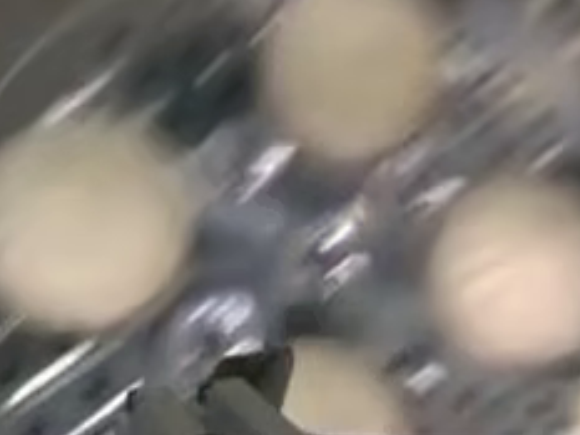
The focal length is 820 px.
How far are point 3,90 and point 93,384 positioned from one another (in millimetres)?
116

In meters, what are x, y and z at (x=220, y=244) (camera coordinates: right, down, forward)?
(-0.026, 0.010, 0.327)

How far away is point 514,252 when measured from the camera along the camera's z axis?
292mm

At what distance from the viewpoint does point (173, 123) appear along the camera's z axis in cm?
34.0

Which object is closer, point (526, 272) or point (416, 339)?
point (526, 272)

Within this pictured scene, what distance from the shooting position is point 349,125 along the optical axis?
0.318m

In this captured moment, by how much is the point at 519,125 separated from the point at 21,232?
19.1 centimetres

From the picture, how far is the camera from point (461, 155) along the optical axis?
33.1 centimetres

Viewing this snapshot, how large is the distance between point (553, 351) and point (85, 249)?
0.170m

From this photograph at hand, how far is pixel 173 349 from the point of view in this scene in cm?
31.5

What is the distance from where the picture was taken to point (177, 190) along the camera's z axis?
0.301m

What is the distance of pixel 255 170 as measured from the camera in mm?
336

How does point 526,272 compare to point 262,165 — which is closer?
point 526,272

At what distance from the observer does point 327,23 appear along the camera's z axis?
317 mm

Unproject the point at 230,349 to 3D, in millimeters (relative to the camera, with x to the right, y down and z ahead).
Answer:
(-21, 49, 316)

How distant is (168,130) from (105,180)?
59 millimetres

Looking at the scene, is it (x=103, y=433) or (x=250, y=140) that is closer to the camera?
(x=103, y=433)

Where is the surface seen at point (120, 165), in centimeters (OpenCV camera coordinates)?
(-5.7, -1.8, 29.0)

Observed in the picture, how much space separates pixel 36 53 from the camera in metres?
0.331

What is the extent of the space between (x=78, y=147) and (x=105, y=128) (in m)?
0.014

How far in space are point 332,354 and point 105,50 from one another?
15.4cm
